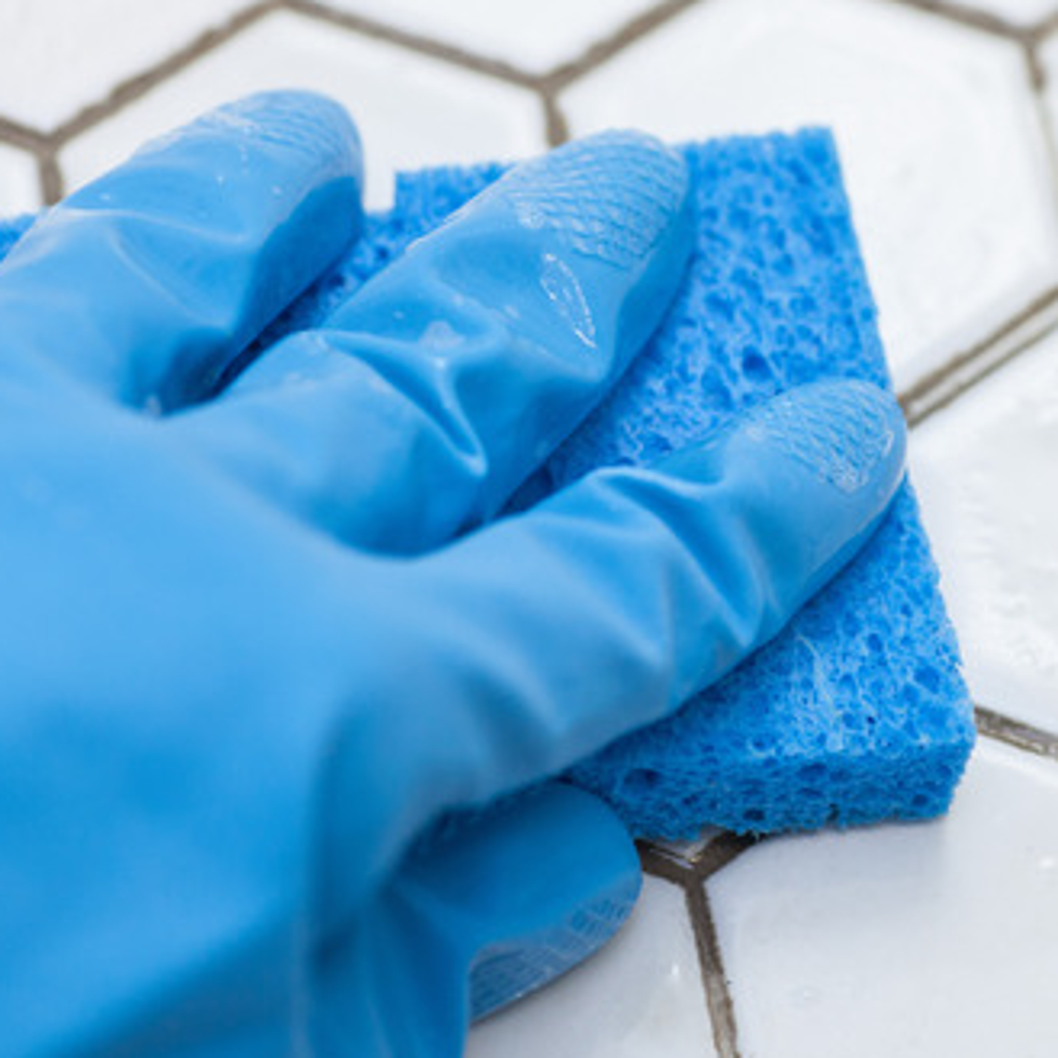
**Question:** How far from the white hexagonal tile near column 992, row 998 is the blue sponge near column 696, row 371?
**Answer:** around 2.8 in

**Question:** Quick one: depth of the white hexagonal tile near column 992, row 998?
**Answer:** around 11.9 in

